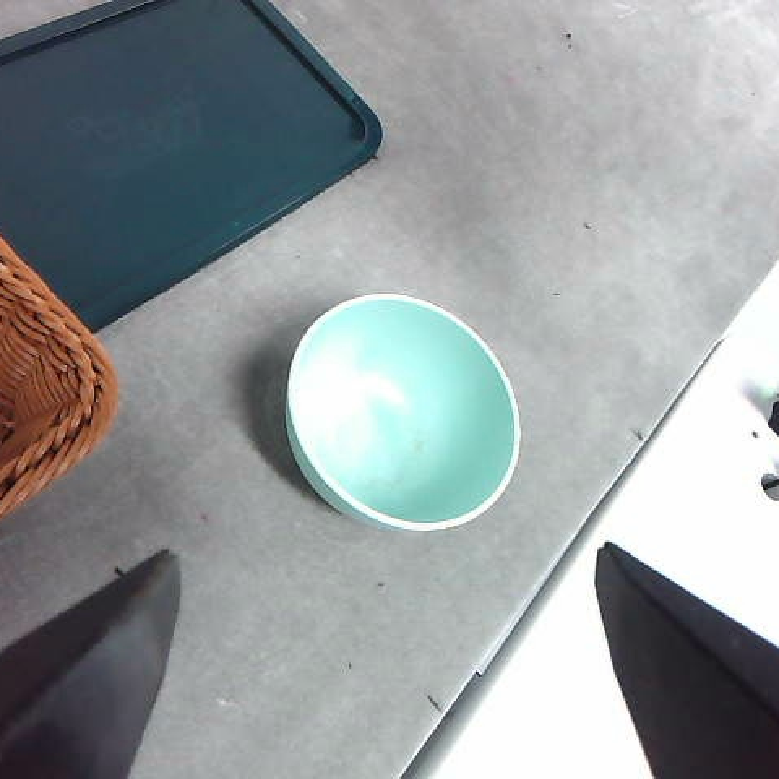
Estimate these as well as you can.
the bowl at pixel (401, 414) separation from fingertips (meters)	0.287
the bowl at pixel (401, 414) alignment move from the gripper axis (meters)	0.005 to the right / 0.085 down
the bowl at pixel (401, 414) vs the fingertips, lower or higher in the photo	higher
